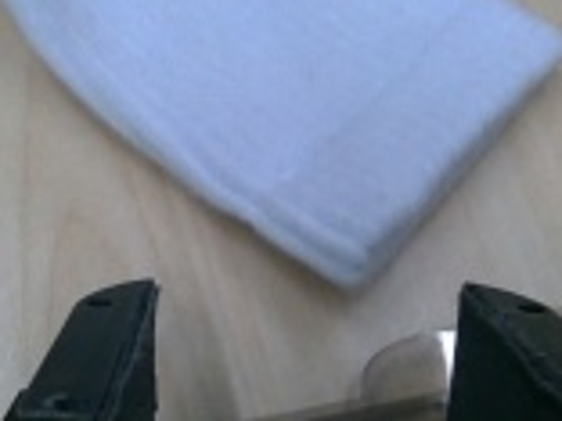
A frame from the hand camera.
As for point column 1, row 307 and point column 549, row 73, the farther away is point column 549, row 73.
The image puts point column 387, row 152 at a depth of 0.145 meters.
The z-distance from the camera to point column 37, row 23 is 0.151 meters.
